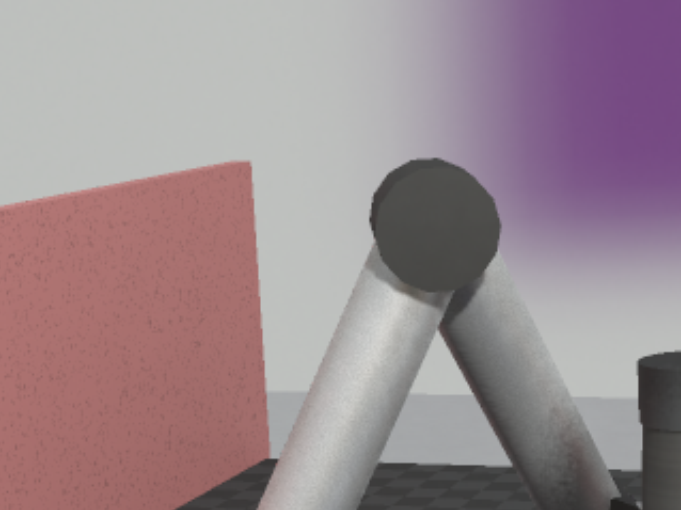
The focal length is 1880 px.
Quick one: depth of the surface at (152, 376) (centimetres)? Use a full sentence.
Along the camera's viewing axis, the surface at (152, 376) is 157.4 centimeters out.
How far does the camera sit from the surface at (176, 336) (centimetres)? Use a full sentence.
Measured from the camera, the surface at (176, 336) is 161.4 centimeters away.
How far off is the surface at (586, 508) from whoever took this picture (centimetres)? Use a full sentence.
The depth of the surface at (586, 508) is 91.6 centimeters.
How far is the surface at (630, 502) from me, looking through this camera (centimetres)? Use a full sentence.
The z-distance from the camera to the surface at (630, 502) is 93.2 centimeters.
